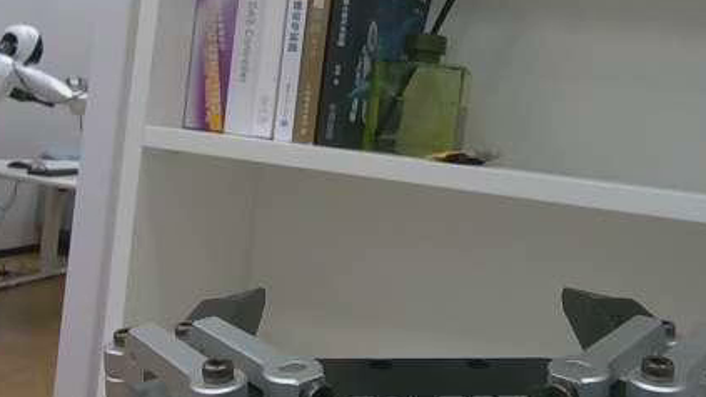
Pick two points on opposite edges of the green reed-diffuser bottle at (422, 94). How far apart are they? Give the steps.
True size ≈ 9.0 cm
Edge pixels: (371, 88), (466, 100)
Apparent size = √((466 - 371)² + (100 - 88)²) = 96 px
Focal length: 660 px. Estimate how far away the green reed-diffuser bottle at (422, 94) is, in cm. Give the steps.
Distance from the camera = focal length × true size / apparent size = 660 × 9.0 / 96 = 61.9 cm
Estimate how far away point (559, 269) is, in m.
0.698
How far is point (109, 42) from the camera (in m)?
0.845
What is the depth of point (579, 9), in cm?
69.5
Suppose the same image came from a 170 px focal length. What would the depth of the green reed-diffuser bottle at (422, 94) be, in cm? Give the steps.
Distance from the camera = focal length × true size / apparent size = 170 × 9.0 / 96 = 15.9 cm
